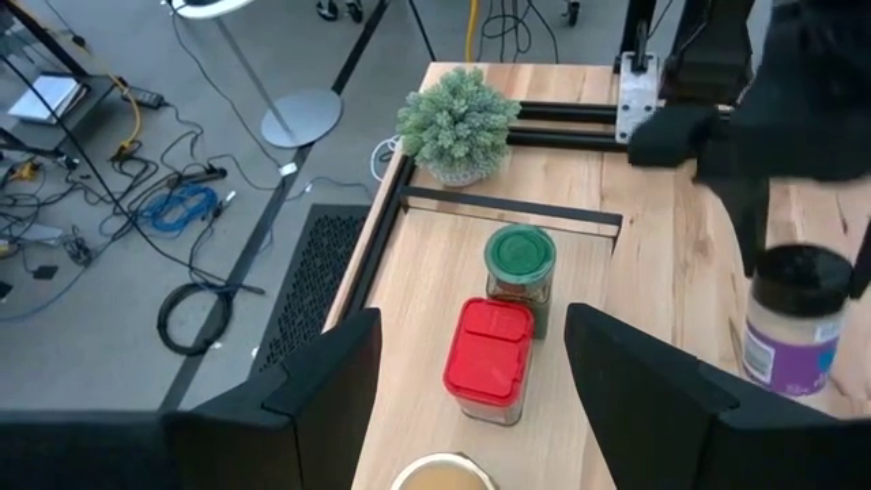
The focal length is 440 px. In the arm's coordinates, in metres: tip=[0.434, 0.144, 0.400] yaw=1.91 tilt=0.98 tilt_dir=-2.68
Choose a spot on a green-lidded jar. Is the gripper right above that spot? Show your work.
Green-lidded jar: pixel (521, 249)
Spot straight below the gripper: (515, 480)
Gap right in the picture ~ 0.019 m
Gap up in the picture ~ 0.114 m
Picture right, in the arm's axes = (cos(yaw), sin(yaw)) = (cos(1.91), sin(1.91)) = (-0.333, 0.943)
Picture up, in the arm's axes = (-sin(yaw), cos(yaw)) = (-0.943, -0.333)
Move = gap right * picture right + gap up * picture up = 0.019 * (-0.333, 0.943) + 0.114 * (-0.943, -0.333) = (-0.114, -0.020) m
New position = tip + move = (0.434, 0.144) + (-0.114, -0.020) = (0.320, 0.124) m
Length of the move = sqrt((-0.114)**2 + (-0.020)**2) = 0.116 m
Lined up (within 0.02 m)? 0.116 >= 0.02, so no
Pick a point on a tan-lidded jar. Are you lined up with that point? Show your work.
Tan-lidded jar: pixel (442, 470)
Spot straight below the gripper: (515, 480)
Gap right in the picture ~ -0.033 m
Gap up in the picture ~ -0.010 m (measured in the arm's xy plane; from this camera angle, the point appears above the landing spot)
Picture right, in the arm's axes = (cos(yaw), sin(yaw)) = (cos(1.91), sin(1.91)) = (-0.333, 0.943)
Picture up, in the arm's axes = (-sin(yaw), cos(yaw)) = (-0.943, -0.333)
Move = gap right * picture right + gap up * picture up = -0.033 * (-0.333, 0.943) + (-0.010) * (-0.943, -0.333) = (0.020, -0.028) m
New position = tip + move = (0.434, 0.144) + (0.020, -0.028) = (0.454, 0.116) m
Length of the move = sqrt(0.020**2 + (-0.028)**2) = 0.034 m
Lined up (within 0.02 m)? 0.034 >= 0.02, so no
